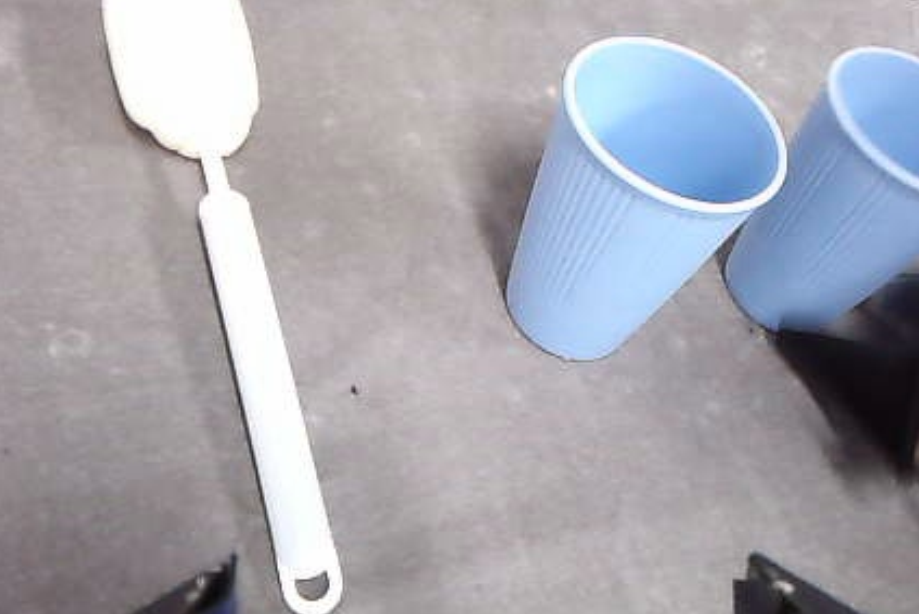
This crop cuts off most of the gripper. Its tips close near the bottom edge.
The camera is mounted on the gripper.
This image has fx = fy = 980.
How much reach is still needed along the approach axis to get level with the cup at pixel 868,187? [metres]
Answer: 0.258 metres.
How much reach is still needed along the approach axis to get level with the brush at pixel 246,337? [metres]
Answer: 0.216 metres.
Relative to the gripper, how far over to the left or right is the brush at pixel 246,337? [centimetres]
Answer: 8.6 centimetres to the left.
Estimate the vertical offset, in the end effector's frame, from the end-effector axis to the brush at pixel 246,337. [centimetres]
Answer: 3.1 centimetres down.
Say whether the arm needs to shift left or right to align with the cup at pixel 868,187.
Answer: Right.
